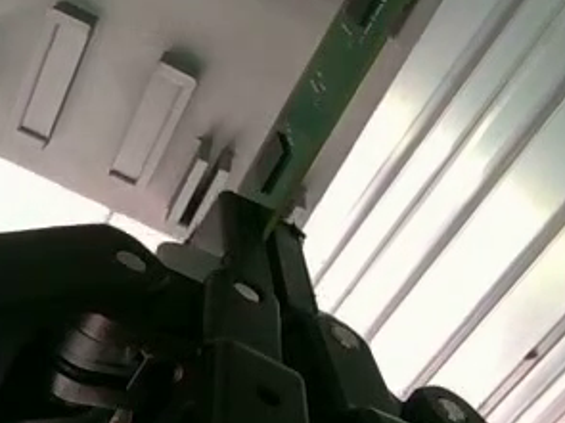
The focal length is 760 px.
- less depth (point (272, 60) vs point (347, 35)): Point (347, 35)
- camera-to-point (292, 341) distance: 0.13 metres
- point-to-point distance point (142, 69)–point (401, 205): 0.13 metres
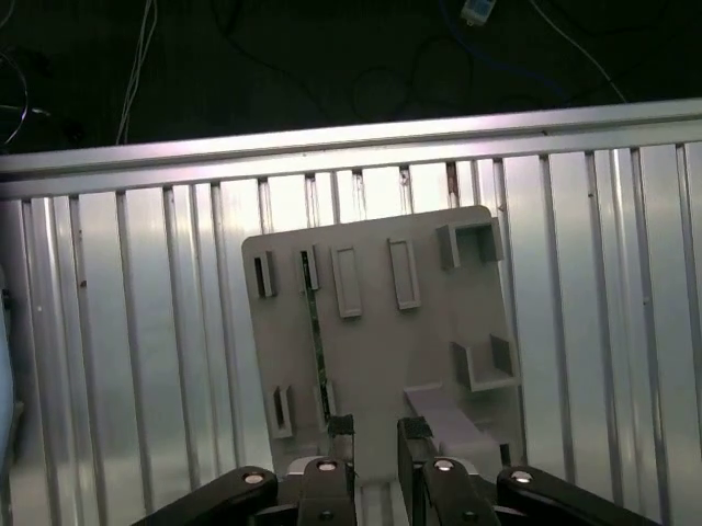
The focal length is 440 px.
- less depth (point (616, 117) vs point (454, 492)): Point (454, 492)
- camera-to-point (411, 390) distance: 0.36 metres
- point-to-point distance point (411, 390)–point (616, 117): 0.29 metres
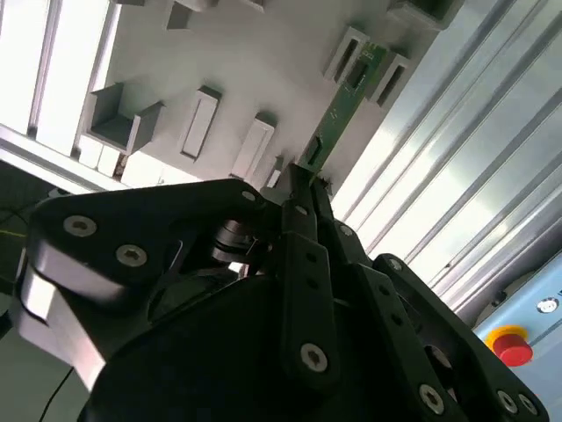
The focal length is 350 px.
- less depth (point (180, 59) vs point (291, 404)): Point (291, 404)
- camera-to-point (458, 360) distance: 0.09 metres
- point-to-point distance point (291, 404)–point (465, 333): 0.06 metres
